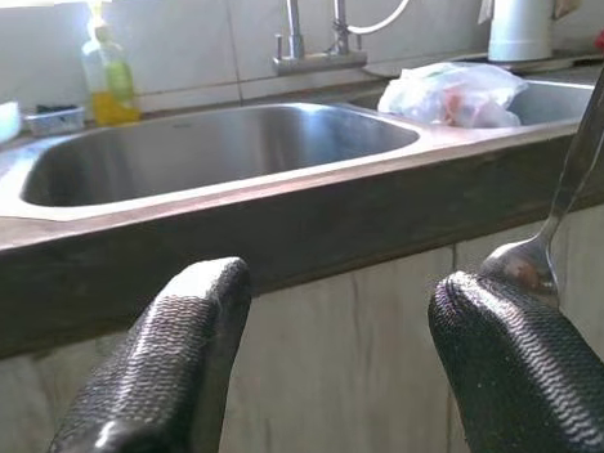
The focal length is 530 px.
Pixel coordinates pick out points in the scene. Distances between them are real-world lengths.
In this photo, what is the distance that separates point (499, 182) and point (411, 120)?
0.702 ft

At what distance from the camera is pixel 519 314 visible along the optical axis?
7.7 centimetres

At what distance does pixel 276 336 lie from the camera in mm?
483

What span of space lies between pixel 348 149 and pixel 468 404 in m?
0.726

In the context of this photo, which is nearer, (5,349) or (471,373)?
(471,373)

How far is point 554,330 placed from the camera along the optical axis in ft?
0.235

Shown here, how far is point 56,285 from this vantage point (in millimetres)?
377

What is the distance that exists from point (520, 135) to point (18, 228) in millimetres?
457

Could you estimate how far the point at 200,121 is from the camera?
87.2 centimetres

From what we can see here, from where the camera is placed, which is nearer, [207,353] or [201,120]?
[207,353]

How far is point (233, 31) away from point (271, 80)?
0.350ft

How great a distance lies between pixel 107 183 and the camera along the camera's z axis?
2.677 feet

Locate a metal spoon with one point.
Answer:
[591, 131]

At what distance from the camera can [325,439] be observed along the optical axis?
1.810ft

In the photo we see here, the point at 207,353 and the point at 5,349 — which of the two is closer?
the point at 207,353

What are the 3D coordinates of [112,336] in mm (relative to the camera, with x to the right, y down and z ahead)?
(-151, 87, 414)

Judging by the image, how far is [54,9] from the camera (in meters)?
0.809

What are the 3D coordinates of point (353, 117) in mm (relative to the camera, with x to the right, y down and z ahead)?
(75, -161, 772)
